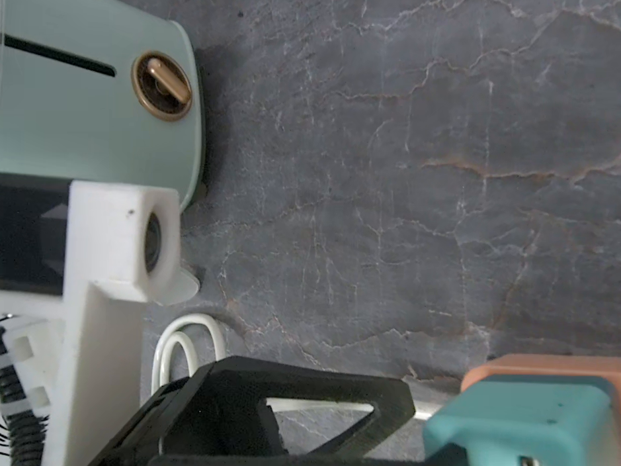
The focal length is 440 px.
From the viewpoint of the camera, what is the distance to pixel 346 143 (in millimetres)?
246

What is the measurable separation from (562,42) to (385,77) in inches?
3.20

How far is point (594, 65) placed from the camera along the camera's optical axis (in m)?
0.17

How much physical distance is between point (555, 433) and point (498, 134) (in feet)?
0.41

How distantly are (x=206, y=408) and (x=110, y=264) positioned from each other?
6.6 cm

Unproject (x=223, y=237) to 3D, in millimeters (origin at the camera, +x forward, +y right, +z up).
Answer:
(322, -61, -5)

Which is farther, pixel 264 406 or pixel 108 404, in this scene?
pixel 264 406

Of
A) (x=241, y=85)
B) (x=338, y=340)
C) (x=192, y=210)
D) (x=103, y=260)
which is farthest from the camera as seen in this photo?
(x=192, y=210)

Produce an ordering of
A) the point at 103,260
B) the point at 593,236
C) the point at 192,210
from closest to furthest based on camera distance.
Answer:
1. the point at 103,260
2. the point at 593,236
3. the point at 192,210

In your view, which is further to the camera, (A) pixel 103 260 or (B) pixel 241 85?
(B) pixel 241 85

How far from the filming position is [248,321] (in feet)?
0.97

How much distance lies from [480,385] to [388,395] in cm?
4.8

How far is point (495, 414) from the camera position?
10.8cm

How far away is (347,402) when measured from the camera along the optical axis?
0.17 metres

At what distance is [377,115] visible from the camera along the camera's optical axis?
0.762 ft

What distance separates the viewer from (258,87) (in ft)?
1.00

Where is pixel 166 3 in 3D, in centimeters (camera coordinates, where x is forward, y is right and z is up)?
(39.8, -11.8, 17.3)

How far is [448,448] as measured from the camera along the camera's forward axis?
0.11m

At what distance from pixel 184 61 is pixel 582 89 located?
24.4 centimetres

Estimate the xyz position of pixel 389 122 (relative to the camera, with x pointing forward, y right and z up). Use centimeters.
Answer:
(22.7, 4.0, 4.9)

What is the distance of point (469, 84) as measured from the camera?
19.9cm

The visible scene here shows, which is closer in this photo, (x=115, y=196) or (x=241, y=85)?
(x=115, y=196)

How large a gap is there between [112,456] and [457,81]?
0.19 m
